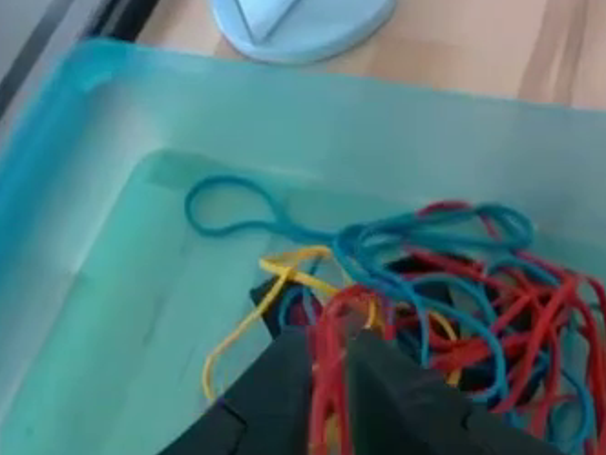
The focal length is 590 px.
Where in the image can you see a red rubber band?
[327, 371]

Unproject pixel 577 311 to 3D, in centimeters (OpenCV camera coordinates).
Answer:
(9.3, 2.9, 20.5)

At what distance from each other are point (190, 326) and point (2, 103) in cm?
161.4

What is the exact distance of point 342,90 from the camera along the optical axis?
22.1 cm

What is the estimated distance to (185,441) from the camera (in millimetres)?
63

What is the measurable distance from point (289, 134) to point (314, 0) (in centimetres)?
9.7

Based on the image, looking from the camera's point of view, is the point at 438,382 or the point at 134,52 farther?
the point at 134,52

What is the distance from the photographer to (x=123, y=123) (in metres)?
0.291

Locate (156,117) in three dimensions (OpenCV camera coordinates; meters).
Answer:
(-0.071, -0.053, 0.284)

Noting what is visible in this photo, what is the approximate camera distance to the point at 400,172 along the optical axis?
0.821 ft

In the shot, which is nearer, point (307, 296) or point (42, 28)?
point (307, 296)

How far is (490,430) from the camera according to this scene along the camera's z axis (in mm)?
67

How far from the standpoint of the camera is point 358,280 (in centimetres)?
20.9

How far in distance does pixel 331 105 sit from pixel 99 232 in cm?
13.4

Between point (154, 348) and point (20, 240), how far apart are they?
0.080 metres

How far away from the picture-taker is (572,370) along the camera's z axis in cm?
20.8

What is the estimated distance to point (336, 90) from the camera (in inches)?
8.75

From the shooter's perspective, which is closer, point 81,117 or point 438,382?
point 438,382
